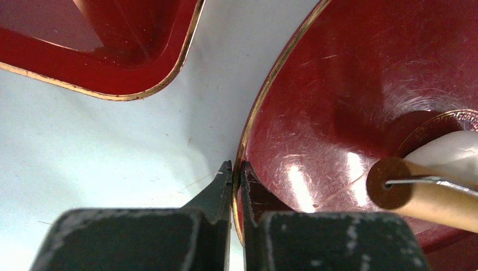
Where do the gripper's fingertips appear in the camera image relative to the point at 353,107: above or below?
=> below
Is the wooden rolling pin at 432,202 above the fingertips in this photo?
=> no
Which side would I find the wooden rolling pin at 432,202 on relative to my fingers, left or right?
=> right
